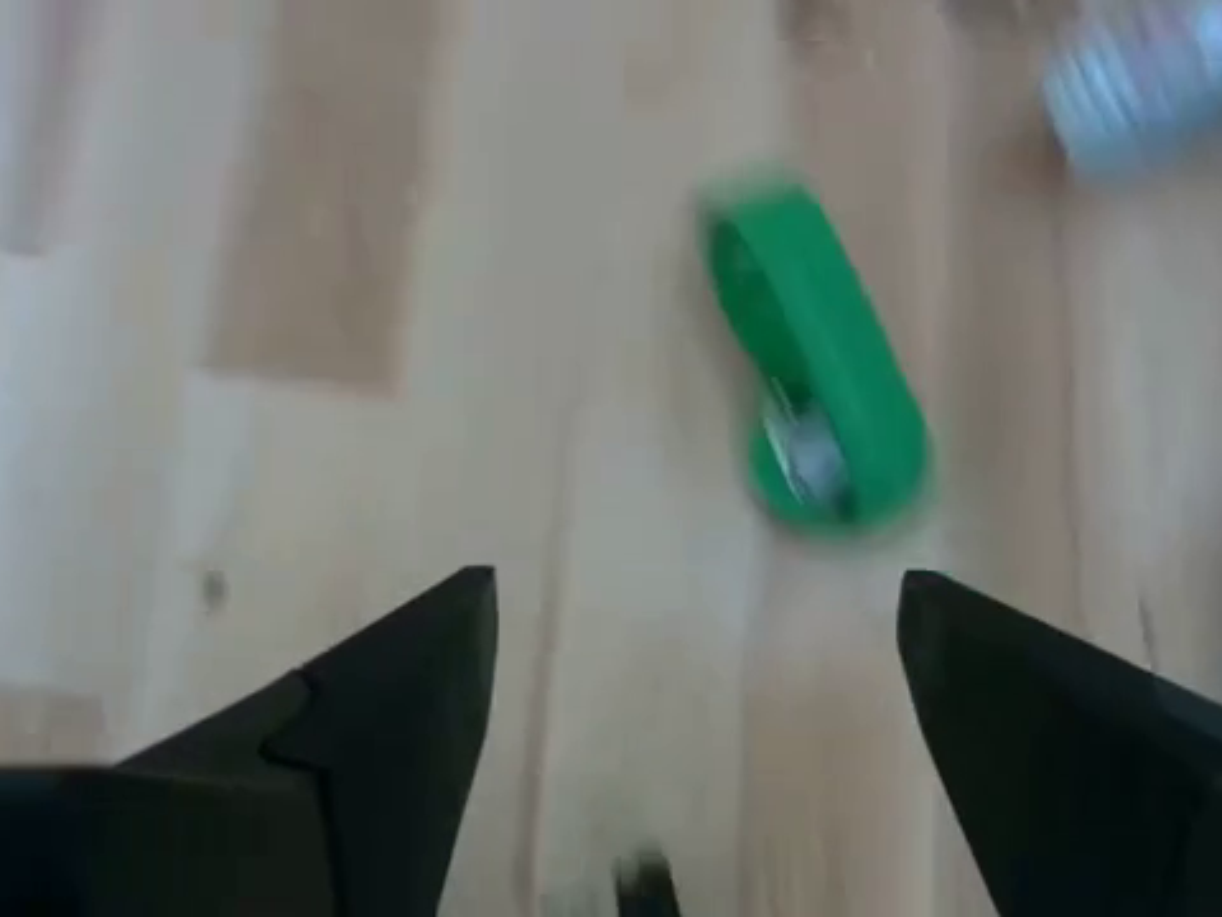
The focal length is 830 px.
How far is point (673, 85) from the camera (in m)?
0.215
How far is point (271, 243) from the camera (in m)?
0.202
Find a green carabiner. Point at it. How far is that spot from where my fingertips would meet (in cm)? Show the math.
Where the fingertips would meet: pixel (701, 604), depth ≈ 10.9 cm
Green carabiner: pixel (818, 390), depth ≈ 16.8 cm
Ahead = object depth - fingertip depth = 16.8 - 10.9 = 5.9 cm
Right of the fingertips ≈ 2.9 cm
Down from the fingertips ≈ -3.3 cm
Distance = √(ahead² + right² + down²) = √(5.9² + 2.9² + (-3.3)²) = 7.4 cm
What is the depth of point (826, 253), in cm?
17.2
